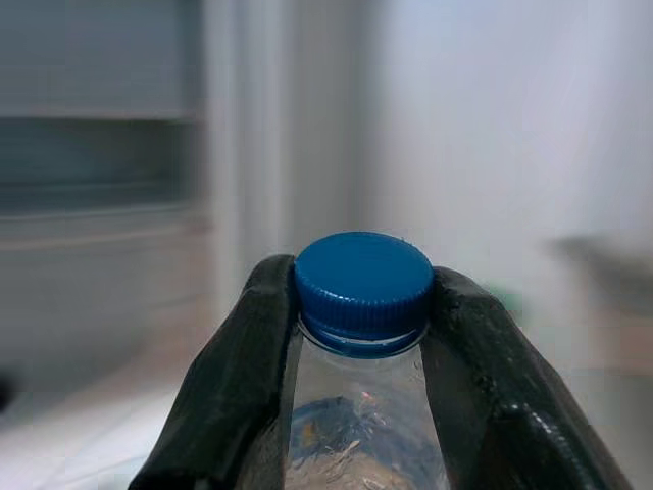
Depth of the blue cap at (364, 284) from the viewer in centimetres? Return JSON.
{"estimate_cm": 7.9}
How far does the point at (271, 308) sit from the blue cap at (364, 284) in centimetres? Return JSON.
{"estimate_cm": 1.9}
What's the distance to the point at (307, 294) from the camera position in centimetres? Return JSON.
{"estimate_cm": 8.0}
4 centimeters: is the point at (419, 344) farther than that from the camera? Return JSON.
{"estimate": true}
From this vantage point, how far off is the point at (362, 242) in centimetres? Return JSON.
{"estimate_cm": 9.4}
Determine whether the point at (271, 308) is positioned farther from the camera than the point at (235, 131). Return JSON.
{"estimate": false}
